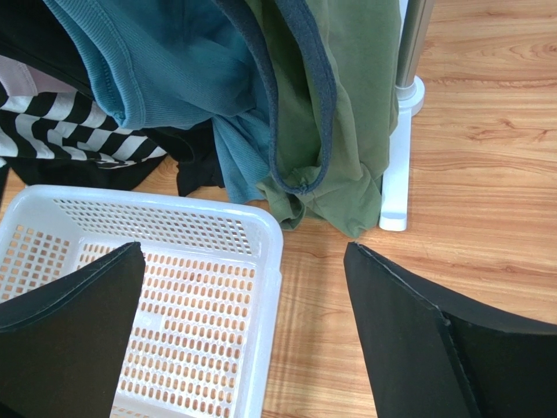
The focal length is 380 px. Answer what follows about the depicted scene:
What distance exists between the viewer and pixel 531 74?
50.2cm

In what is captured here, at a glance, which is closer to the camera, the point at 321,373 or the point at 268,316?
the point at 268,316

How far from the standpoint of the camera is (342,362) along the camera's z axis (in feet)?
1.377

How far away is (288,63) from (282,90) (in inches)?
0.92

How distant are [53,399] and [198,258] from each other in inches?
15.98

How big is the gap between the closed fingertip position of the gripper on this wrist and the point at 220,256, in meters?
0.333

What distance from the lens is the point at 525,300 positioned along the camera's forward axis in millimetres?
417

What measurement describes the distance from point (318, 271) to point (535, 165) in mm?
282

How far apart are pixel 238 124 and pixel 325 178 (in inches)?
4.52

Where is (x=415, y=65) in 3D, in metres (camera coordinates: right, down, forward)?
(0.155, -0.164, 0.441)

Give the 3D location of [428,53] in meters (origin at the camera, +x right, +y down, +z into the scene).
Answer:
(0.206, -0.214, 0.534)

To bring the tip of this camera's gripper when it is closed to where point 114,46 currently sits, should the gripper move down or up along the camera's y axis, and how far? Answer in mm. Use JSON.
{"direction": "up", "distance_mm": 120}

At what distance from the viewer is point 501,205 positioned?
0.453 m

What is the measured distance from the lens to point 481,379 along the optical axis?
0.066 m

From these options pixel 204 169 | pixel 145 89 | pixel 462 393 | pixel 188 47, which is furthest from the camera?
pixel 204 169

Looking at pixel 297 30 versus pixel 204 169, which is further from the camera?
pixel 204 169

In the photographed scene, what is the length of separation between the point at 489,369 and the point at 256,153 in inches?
15.47

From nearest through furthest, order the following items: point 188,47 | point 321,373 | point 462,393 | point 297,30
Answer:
point 462,393 → point 297,30 → point 188,47 → point 321,373

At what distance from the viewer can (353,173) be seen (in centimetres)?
39.0

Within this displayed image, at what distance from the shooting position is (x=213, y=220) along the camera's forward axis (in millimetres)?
407

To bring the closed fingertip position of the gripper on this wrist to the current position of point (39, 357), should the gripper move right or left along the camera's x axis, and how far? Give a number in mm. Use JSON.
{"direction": "left", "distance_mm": 34}

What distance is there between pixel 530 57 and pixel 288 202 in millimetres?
377

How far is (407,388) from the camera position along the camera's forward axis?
9.5 cm

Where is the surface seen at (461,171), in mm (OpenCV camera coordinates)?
(220, -45, 472)

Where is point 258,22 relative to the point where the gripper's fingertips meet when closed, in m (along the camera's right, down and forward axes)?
(0.003, -0.126, 0.070)

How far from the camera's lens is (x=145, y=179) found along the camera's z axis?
1.760 feet
